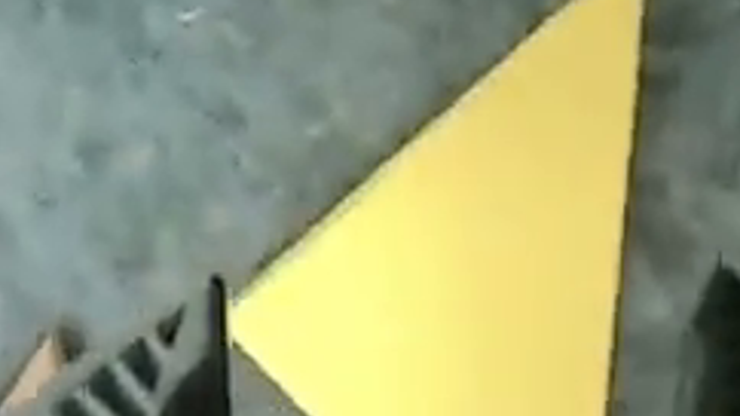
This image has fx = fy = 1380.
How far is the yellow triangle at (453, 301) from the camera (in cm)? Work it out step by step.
True size ≈ 4.7 cm
Opposite edges: (258, 283), (614, 317)
Apparent size = sqrt((614 - 258)^2 + (317 - 283)^2) = 358 px
Depth = focal length * true size / apparent size = 1380 * 4.7 / 358 = 18.1 cm
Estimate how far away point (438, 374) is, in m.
0.183
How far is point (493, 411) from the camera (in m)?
0.184
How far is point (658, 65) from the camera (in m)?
0.180
